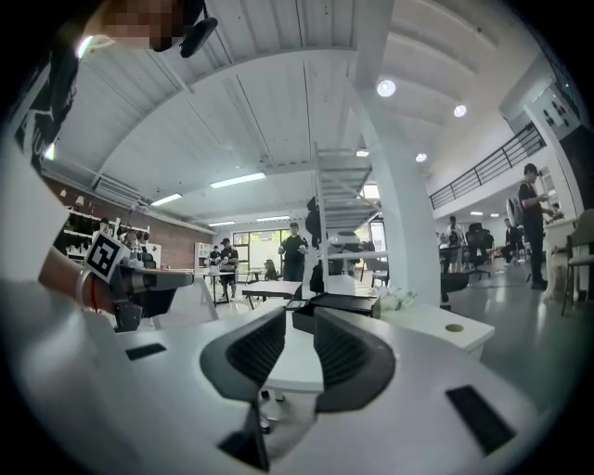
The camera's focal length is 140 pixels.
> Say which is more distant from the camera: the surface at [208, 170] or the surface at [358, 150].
the surface at [208, 170]
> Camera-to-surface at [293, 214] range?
roughly 4.99 m
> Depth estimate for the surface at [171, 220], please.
roughly 4.00 m
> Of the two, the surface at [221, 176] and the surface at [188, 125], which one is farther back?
the surface at [221, 176]
